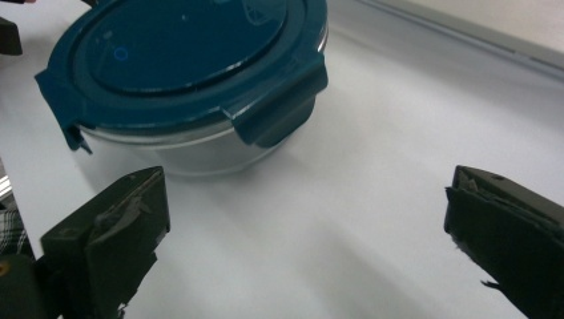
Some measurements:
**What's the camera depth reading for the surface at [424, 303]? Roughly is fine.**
I'd estimate 127 mm.

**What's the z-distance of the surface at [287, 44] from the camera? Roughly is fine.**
It's about 131 mm away.

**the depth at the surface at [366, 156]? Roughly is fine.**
Somewhere near 173 mm.

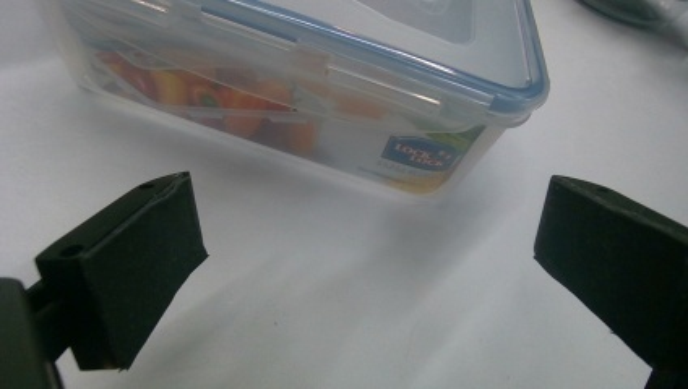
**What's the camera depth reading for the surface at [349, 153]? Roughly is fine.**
I'd estimate 159 mm.

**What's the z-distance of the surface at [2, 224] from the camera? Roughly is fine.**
It's about 117 mm away.

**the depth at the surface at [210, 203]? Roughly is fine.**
Somewhere near 139 mm.

